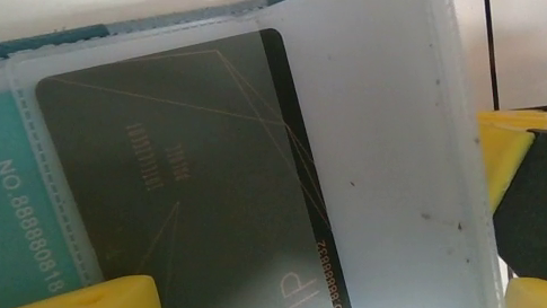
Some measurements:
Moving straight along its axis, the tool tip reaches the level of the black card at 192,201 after 1.7 centimeters.
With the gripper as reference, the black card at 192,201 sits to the left.
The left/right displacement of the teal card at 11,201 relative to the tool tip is 6.1 centimeters left.
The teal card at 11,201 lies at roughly 8.4 centimeters from the camera.
